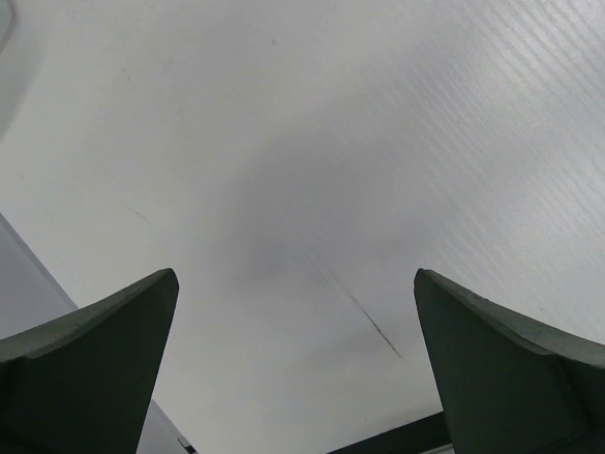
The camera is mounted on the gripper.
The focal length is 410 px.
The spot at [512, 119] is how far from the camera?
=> 7.3 inches
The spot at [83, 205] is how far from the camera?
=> 11.6 inches
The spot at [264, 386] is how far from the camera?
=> 11.5 inches
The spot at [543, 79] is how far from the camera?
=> 7.0 inches
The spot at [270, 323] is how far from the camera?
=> 10.7 inches
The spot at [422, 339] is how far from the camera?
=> 9.3 inches
